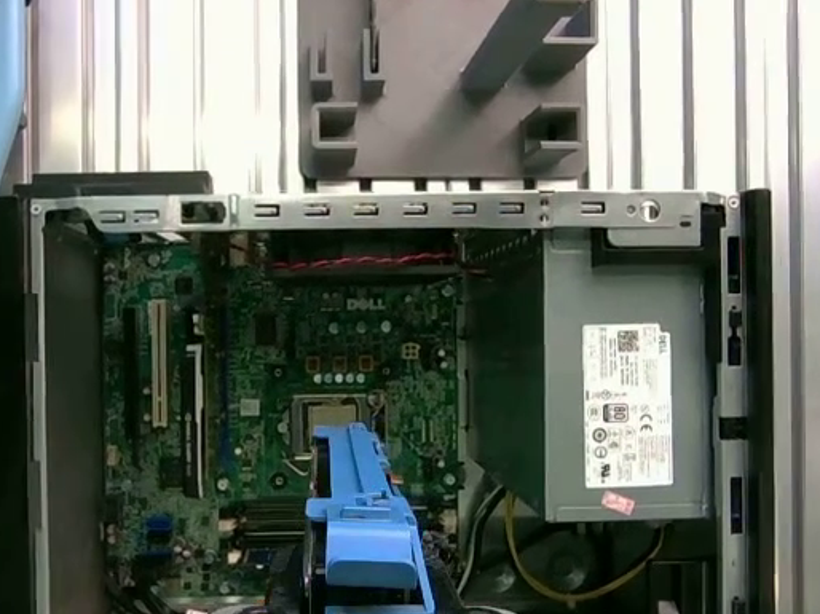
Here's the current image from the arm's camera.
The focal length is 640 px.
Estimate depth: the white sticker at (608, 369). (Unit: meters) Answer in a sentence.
Measured from the camera, the white sticker at (608, 369) is 0.299 m away.

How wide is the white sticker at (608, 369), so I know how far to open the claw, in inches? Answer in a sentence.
The width across the white sticker at (608, 369) works out to 1.6 in.

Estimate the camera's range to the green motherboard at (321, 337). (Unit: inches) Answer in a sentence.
Seen from the camera, the green motherboard at (321, 337) lies at a depth of 17.2 in.

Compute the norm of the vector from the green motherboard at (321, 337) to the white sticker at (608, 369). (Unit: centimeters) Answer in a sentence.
Going straight from the green motherboard at (321, 337) to the white sticker at (608, 369) covers 19.3 cm.

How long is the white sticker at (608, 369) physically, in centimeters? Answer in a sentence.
Lengthwise, the white sticker at (608, 369) comes in at around 7.7 cm.

